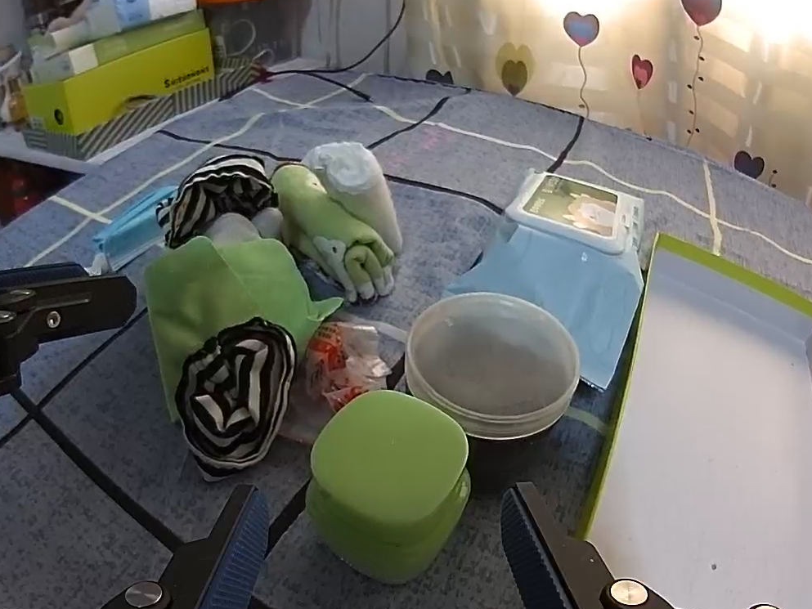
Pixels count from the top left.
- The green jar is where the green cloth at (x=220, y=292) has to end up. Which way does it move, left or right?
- Right
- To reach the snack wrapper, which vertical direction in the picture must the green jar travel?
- Up
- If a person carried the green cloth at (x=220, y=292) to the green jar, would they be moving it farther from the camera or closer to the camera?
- Closer
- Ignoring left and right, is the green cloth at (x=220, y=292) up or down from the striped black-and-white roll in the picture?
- Up
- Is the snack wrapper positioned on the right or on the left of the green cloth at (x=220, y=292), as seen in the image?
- Right
